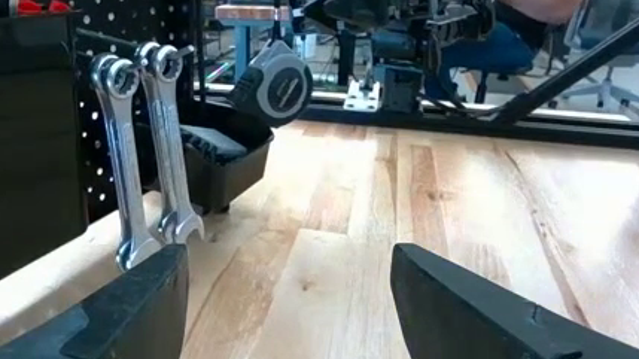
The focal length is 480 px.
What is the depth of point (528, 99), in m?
0.68
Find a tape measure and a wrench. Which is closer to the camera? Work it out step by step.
Tape measure: at (271, 94), depth ≈ 39.1 cm
Wrench: at (116, 76), depth ≈ 27.1 cm
Compare the depths: 27.1 < 39.1
Closer: wrench
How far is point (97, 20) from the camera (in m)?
0.37
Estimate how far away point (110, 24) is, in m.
0.39
